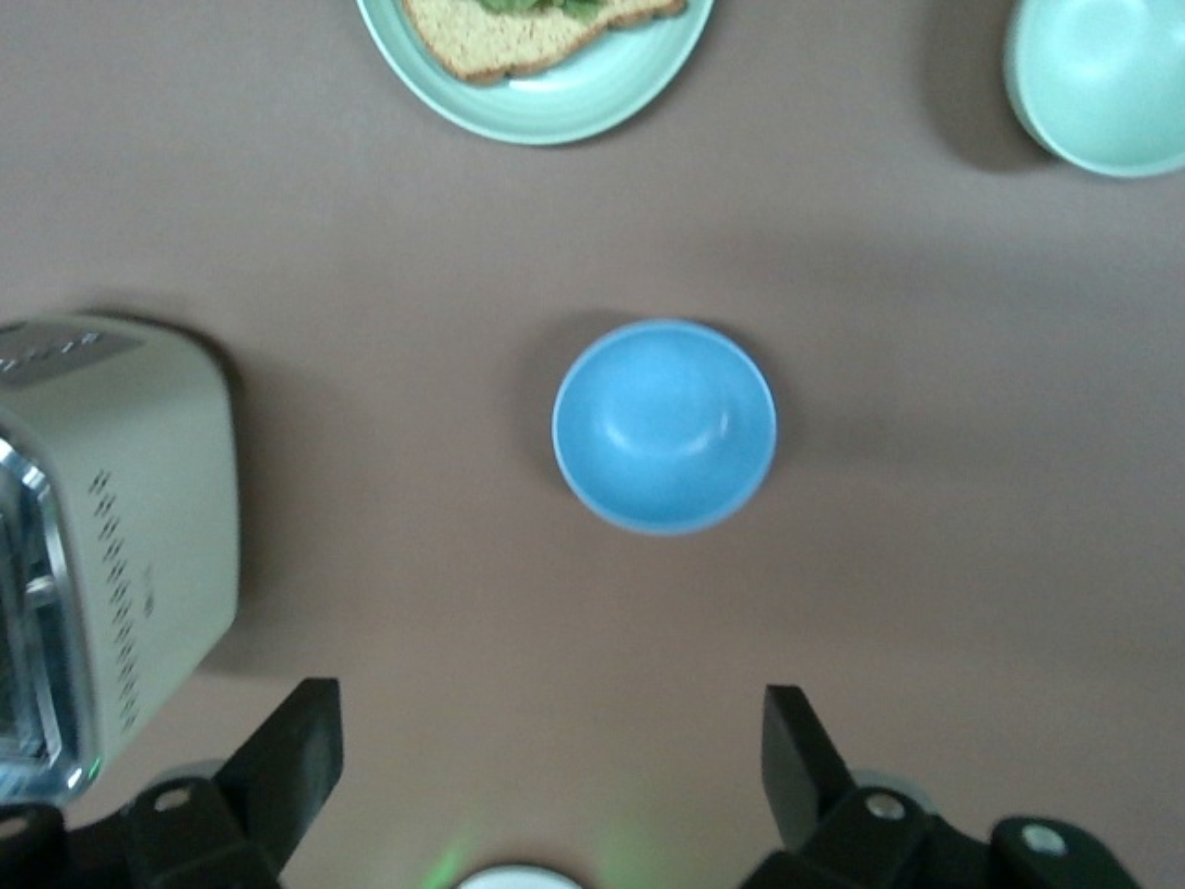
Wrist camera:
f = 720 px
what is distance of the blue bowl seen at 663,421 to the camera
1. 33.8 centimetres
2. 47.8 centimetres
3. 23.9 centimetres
2
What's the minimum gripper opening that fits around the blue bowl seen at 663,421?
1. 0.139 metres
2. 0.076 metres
1
